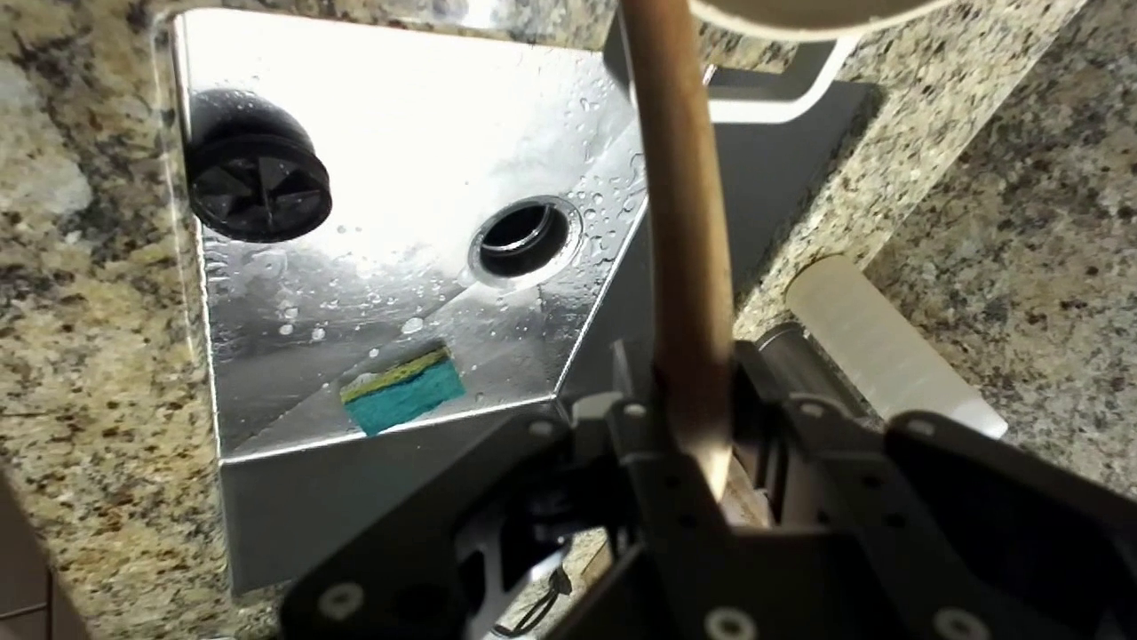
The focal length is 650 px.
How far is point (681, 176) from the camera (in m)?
0.150
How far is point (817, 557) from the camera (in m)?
0.091
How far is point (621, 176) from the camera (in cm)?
58.9
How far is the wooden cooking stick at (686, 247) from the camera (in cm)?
14.7
